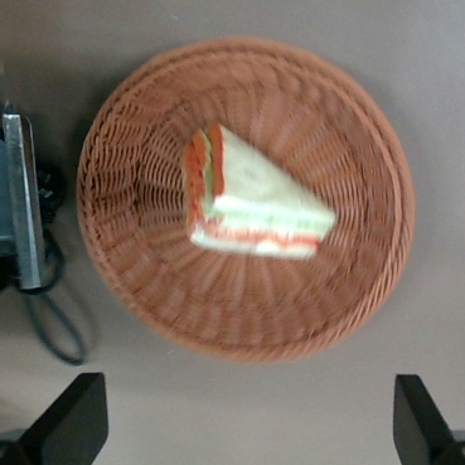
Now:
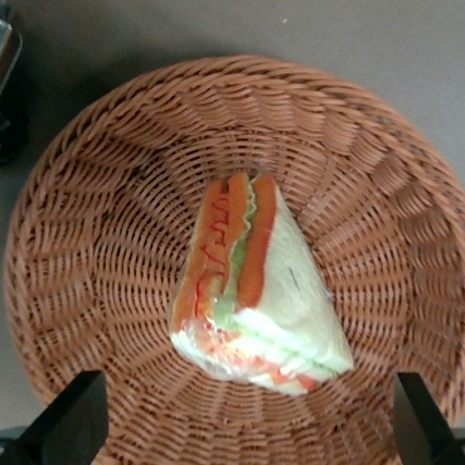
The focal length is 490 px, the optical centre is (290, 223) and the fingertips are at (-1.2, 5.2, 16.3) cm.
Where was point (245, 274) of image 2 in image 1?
[215, 183]
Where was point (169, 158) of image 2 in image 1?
[153, 145]
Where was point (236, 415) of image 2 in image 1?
[286, 288]
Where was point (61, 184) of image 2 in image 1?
[97, 194]
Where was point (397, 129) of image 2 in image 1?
[268, 51]
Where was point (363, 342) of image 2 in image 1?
[337, 198]
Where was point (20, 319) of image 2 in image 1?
[119, 288]
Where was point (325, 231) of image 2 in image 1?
[270, 136]
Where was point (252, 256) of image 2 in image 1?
[216, 171]
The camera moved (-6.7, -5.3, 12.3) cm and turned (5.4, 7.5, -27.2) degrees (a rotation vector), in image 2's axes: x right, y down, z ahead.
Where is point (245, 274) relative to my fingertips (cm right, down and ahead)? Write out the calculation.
Match in image 1: (215, 183)
Lens distortion: small
With the camera's turn undone = (215, 183) rotated by (-5.4, -7.5, 27.2) degrees = (167, 182)
Parallax in y = 182 − 274 = -92 px
Pixels from centre = 182 − 223 = -41 px
Depth = (focal length × move down − pixels from centre × move ahead) / parallax = (490 × (-5.3) − (-41) × 12.3) / (-92) = (-2597 − (-504.3)) / (-92) = -2092.7 / (-92) = 22.7 cm
Right of the camera = (x − centre x) × depth / focal length = (245 − 290) × 22.7 / 490 = -2.1 cm
Down from the camera = (y − centre y) × depth / focal length = (274 − 223) × 22.7 / 490 = 2.4 cm
Offset = (right, down, depth) − fingertips = (-2.1, 2.4, 22.7) − (-1.2, 5.2, 16.3) = (-0.9, -2.8, 6.4) cm
If I closed now, would that point be between the fingertips? no
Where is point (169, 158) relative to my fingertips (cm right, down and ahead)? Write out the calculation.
Match in image 1: (153, 145)
Lens distortion: small
With the camera's turn undone = (153, 145) rotated by (-5.4, -7.5, 27.2) degrees = (128, 118)
Parallax in x = 128 − 169 = -41 px
Pixels from centre = 128 − 290 = -162 px
Depth = (focal length × move right − pixels from centre × move ahead) / parallax = (490 × (-6.7) − (-162) × 12.3) / (-41) = (-3283 − (-1992.6)) / (-41) = -1290.4 / (-41) = 31.5 cm
Right of the camera = (x − centre x) × depth / focal length = (169 − 290) × 31.5 / 490 = -7.8 cm
Down from the camera = (y − centre y) × depth / focal length = (158 − 223) × 31.5 / 490 = -4.2 cm
Offset = (right, down, depth) − fingertips = (-7.8, -4.2, 31.5) − (-1.2, 5.2, 16.3) = (-6.6, -9.4, 15.2) cm
If I closed now, would that point be between the fingertips? no
